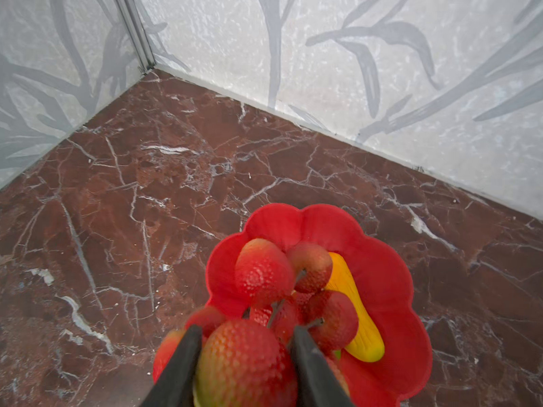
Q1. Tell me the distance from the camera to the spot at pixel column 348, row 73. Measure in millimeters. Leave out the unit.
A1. 409

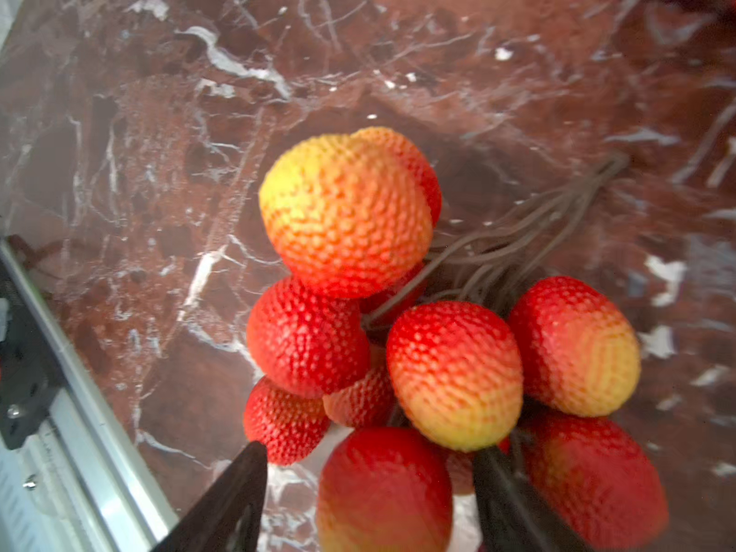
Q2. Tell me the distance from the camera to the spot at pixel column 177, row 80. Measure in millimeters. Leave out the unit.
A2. 222

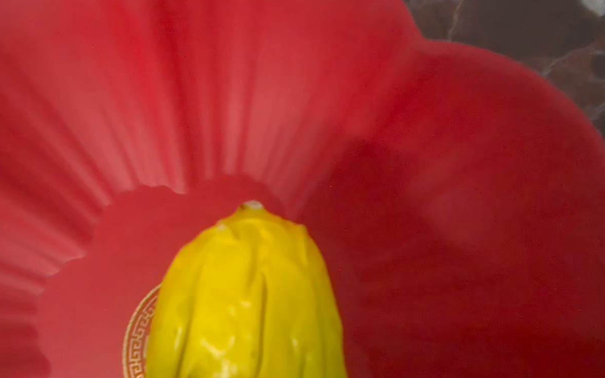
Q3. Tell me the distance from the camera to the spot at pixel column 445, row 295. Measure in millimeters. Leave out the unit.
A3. 125

